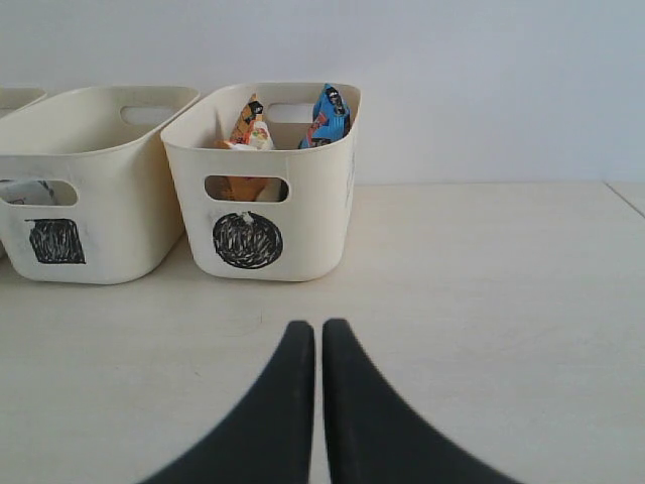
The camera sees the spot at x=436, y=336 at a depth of 42 cm.
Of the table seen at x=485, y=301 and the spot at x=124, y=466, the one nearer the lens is the spot at x=124, y=466.
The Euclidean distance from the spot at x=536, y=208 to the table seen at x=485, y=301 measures 22 cm.
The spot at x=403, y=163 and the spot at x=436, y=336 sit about 32 cm from each other.
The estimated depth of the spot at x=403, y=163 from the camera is 69 cm.
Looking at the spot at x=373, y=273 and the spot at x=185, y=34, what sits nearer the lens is the spot at x=373, y=273.
